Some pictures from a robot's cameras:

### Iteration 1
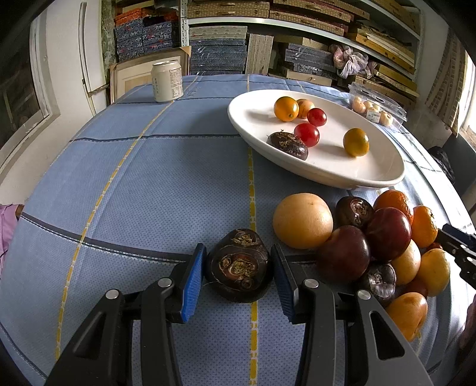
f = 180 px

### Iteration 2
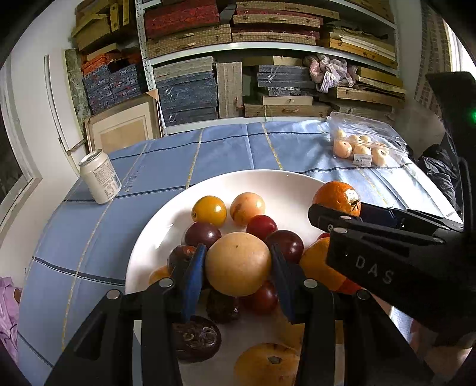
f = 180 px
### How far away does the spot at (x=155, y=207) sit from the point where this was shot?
Approx. 10.1 in.

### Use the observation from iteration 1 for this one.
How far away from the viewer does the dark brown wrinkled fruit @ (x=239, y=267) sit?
Approx. 3.9 in.

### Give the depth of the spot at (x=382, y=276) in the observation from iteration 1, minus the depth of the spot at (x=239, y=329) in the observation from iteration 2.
-1.3 in.

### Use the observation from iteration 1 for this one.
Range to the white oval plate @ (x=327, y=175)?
Approx. 5.2 in.

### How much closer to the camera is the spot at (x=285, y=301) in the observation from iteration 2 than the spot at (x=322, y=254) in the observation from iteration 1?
1.4 in.

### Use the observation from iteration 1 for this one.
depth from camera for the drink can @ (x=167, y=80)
Approx. 11.0 in.

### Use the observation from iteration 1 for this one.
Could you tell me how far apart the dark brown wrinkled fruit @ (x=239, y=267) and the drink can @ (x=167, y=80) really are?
Approx. 14.0 in.

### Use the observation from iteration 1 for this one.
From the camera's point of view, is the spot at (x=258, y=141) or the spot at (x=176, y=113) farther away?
The spot at (x=176, y=113).

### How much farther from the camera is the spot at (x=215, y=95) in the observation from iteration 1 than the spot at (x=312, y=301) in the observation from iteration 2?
10.9 in.

